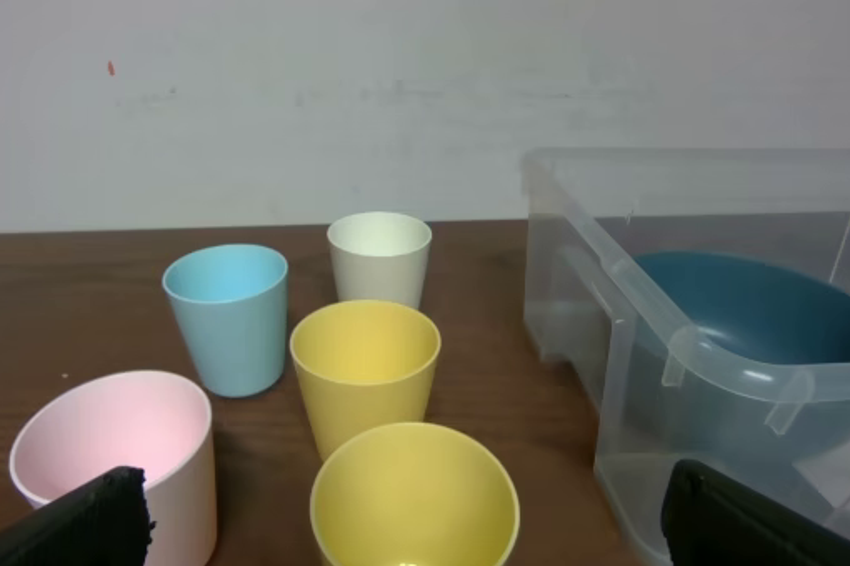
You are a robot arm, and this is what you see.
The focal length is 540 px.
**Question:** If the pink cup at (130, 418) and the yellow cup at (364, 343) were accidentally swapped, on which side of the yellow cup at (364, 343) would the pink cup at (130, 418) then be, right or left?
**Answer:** Right.

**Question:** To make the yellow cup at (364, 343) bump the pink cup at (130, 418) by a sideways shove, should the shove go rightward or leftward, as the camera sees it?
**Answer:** Leftward.

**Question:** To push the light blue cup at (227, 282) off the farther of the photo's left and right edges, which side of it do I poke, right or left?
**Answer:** Left.

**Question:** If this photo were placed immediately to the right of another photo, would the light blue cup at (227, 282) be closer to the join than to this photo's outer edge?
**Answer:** Yes.

